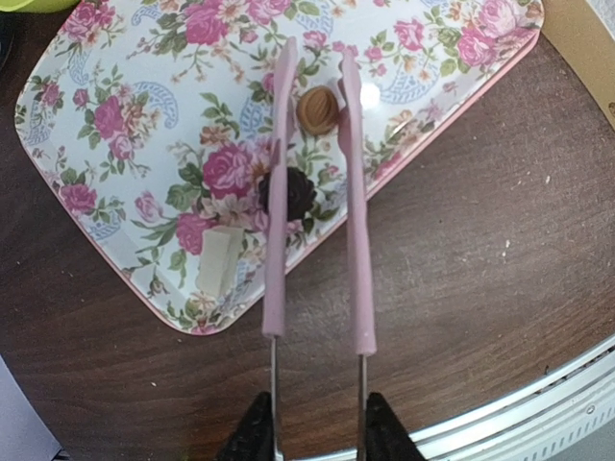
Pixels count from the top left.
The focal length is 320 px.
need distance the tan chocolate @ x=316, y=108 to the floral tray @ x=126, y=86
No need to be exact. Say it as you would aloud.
Twelve centimetres.
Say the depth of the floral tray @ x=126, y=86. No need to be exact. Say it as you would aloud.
Sixteen centimetres.
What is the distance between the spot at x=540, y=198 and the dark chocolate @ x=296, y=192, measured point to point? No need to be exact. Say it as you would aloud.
Fifteen centimetres.
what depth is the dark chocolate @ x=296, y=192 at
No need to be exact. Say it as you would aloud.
Sixteen centimetres.
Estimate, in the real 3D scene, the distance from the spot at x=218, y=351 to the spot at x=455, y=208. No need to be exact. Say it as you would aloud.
Seventeen centimetres.
